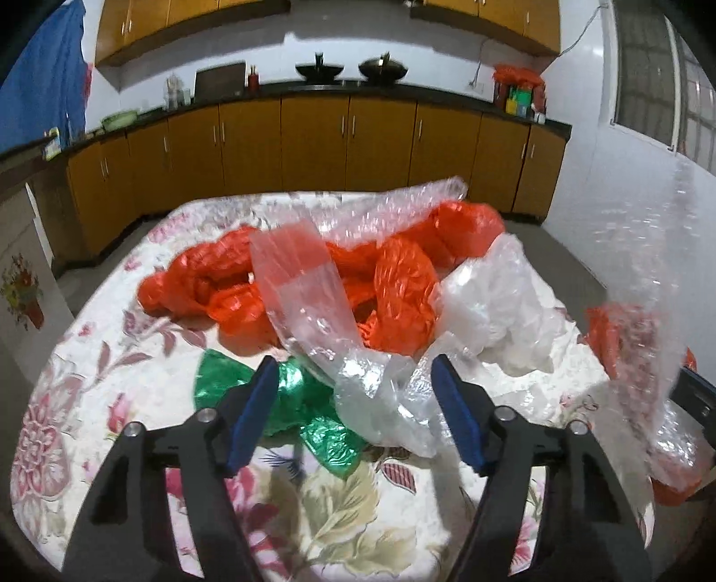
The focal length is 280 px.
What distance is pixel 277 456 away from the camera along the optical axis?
5.05 inches

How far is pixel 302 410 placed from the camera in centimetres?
13.5

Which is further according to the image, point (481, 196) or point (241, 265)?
point (481, 196)

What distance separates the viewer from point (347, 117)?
1286 mm

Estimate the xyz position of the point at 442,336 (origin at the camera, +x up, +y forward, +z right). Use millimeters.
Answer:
(-29, 175, 57)

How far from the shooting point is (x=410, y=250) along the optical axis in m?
0.179

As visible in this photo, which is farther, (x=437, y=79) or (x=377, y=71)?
(x=437, y=79)

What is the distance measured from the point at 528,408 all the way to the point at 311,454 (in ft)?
0.478

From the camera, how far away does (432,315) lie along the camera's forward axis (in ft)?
0.585

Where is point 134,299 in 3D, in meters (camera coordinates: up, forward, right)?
(-0.007, 0.220, -0.233)

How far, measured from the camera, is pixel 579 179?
4.182 ft

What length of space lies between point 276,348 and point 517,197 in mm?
1978

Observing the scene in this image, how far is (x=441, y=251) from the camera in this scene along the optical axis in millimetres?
196

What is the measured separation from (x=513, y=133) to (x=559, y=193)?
0.595m

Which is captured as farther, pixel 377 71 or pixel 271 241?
pixel 377 71

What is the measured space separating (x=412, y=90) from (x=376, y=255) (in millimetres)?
2033

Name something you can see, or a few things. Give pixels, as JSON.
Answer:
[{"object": "clear bag", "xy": [371, 384]}]

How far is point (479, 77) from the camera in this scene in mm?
1489
